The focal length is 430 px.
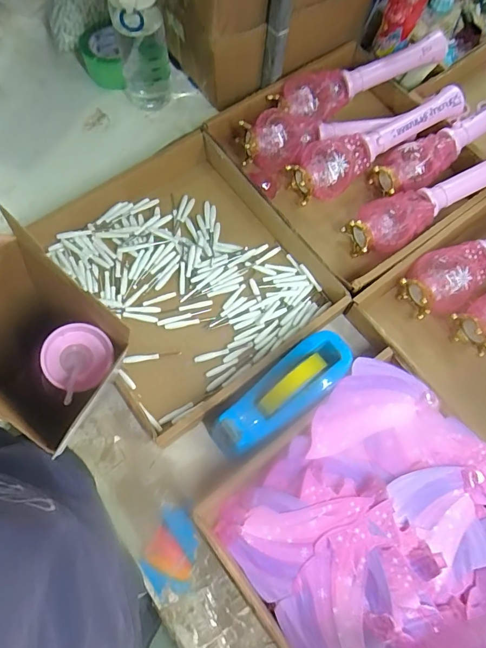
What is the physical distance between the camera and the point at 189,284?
676 mm

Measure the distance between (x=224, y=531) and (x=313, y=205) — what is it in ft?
1.760

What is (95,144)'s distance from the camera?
0.780 metres

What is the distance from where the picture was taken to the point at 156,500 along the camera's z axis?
56.8 cm

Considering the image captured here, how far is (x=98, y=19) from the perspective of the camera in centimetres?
85.0

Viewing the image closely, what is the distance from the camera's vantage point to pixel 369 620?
1.591 ft

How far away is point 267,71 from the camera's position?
795 millimetres

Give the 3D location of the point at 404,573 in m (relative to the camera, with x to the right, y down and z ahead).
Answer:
(0.184, 0.285, 0.490)

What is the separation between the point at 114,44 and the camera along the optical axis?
0.853 meters

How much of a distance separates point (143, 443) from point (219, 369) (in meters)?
0.148

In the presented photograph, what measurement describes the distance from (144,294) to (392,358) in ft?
1.247

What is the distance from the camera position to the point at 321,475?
538 millimetres

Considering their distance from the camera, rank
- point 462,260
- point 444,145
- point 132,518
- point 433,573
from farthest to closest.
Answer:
point 444,145 → point 462,260 → point 132,518 → point 433,573

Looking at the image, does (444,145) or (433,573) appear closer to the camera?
(433,573)

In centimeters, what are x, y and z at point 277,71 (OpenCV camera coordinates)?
(6.5, -47.0, 79.7)

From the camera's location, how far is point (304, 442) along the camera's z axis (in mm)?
559

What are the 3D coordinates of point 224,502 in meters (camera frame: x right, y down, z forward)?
(-0.024, 0.231, 0.555)

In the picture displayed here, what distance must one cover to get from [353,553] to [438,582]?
0.103 m

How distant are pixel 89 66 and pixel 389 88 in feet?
1.900

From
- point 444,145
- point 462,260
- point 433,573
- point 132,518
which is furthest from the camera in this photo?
point 444,145

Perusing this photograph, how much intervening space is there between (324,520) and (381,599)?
101 millimetres

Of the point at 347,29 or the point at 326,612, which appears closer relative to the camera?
the point at 326,612
